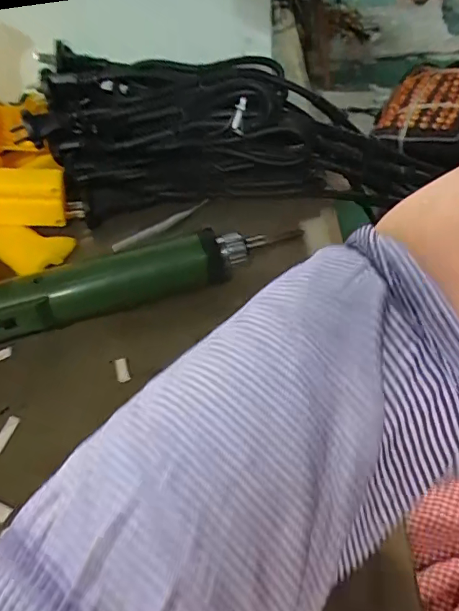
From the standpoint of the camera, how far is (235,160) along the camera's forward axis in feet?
1.342

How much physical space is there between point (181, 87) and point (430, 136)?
0.779 metres

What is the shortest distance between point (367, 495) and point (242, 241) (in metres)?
0.233

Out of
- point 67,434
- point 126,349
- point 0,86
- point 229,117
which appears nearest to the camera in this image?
point 67,434

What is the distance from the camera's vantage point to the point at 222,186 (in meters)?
0.413

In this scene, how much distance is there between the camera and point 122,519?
11.5 centimetres

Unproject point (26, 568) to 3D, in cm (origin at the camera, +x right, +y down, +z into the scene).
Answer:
(-4.8, 6.3, 11.3)

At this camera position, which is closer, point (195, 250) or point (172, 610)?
point (172, 610)

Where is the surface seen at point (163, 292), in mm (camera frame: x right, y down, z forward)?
(-47, -10, 339)

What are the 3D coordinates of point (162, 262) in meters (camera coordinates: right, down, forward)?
(-0.047, -0.031, 0.335)

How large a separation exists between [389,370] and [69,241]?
32.0 centimetres

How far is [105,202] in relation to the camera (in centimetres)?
41.4

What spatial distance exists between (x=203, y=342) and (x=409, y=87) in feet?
3.786

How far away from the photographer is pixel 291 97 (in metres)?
0.437

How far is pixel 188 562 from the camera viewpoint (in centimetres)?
11.0

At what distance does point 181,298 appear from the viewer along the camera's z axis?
0.342m

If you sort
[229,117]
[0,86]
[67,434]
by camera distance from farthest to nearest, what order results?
[0,86], [229,117], [67,434]

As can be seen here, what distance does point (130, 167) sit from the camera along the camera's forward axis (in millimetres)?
416

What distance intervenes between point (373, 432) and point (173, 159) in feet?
1.087

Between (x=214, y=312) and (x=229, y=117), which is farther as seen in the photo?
(x=229, y=117)

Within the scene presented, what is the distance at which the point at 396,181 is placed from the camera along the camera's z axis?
450 millimetres

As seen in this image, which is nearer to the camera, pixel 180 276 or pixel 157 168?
pixel 180 276

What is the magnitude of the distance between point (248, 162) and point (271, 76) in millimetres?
84
